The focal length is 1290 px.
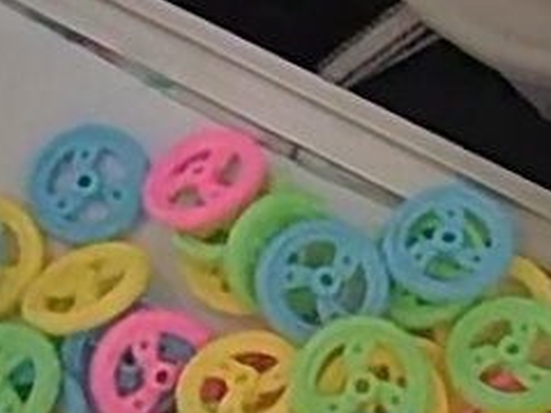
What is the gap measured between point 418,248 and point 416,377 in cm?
3.3

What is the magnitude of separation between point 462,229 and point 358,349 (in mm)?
40

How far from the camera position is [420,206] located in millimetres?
302

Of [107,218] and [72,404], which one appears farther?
[107,218]

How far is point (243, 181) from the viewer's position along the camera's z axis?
1.014 feet

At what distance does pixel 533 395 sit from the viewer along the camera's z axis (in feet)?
0.911

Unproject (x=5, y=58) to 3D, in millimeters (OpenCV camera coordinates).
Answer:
(-78, -43, 396)

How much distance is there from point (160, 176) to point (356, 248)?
0.172ft

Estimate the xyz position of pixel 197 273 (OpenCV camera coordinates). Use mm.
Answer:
(-18, 16, 309)

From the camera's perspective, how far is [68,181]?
0.326 meters

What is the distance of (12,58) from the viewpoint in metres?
0.397

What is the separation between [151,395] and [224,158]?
59mm

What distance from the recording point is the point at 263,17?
0.520m

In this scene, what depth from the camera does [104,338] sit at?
0.982 feet

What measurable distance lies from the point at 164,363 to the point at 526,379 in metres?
0.083

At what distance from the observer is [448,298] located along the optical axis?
0.966 ft

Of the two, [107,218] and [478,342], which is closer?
[478,342]

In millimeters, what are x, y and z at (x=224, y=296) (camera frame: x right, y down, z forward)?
(-12, 21, 307)

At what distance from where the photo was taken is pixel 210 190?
1.020ft

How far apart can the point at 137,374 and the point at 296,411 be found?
0.133 feet
